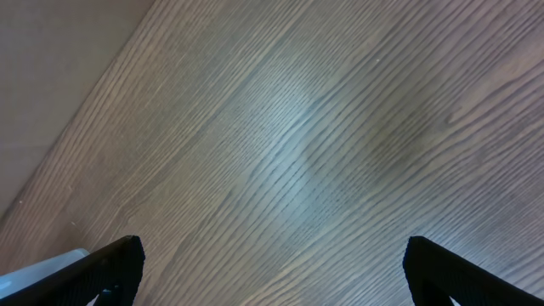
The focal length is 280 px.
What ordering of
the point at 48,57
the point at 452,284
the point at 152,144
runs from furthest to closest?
the point at 152,144
the point at 48,57
the point at 452,284

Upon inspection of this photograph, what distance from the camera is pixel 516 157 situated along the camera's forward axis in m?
0.290

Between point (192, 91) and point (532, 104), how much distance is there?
387 mm

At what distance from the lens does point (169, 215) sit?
0.396m

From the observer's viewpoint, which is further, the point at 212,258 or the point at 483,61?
the point at 212,258

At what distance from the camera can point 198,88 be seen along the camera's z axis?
1.205 ft

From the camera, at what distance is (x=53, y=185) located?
0.442m

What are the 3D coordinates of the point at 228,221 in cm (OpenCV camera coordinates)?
(-5.6, 9.5, 37.5)

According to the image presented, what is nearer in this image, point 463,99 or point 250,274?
point 463,99

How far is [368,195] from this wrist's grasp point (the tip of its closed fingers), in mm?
263

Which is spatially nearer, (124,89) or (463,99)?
(463,99)

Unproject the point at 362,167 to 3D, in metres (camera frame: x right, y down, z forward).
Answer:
(0.111, 0.019, 0.328)

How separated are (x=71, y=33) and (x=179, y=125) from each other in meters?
0.160

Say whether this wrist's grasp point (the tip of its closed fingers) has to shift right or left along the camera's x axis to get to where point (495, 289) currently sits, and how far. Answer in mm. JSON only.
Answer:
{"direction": "right", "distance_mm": 49}

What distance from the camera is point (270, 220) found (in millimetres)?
361

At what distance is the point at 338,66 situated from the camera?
0.323 meters

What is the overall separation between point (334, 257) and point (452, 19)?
11.85 inches

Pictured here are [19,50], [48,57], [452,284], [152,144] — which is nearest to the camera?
[452,284]

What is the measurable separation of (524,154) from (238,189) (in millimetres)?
324

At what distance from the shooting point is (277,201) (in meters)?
0.356

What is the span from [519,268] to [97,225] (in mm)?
559

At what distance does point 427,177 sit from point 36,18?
44.9 cm

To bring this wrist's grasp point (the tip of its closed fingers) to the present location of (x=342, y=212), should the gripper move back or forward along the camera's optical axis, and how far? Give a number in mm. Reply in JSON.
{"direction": "forward", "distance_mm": 244}

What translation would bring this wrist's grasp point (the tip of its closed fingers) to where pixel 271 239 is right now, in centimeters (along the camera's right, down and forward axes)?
(0.3, 8.0, 26.8)

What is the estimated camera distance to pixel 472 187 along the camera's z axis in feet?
0.992

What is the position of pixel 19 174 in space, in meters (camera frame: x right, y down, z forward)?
(-0.391, 0.036, 0.428)

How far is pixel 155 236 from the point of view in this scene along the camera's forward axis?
405mm
